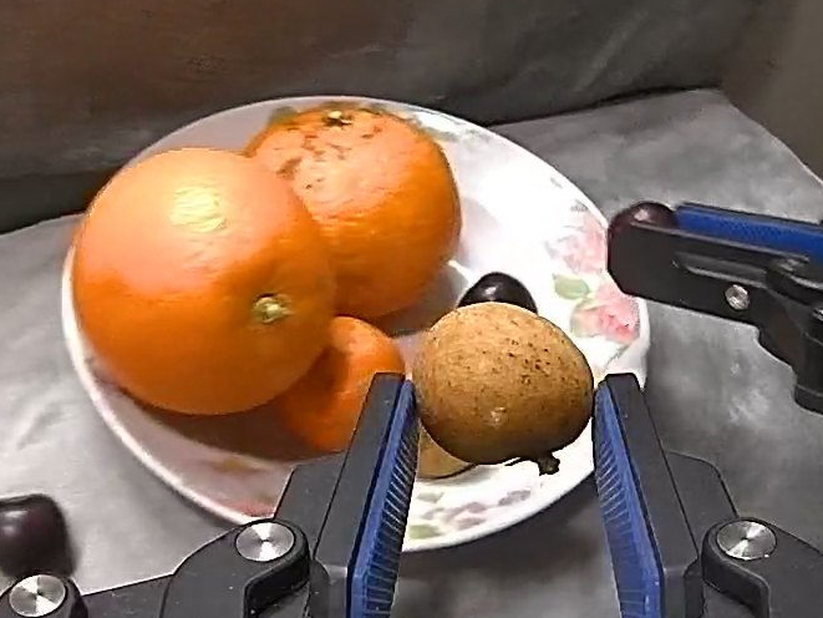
The breadth of the brown speckled fruit at (503, 385) is about 2.8 centimeters.
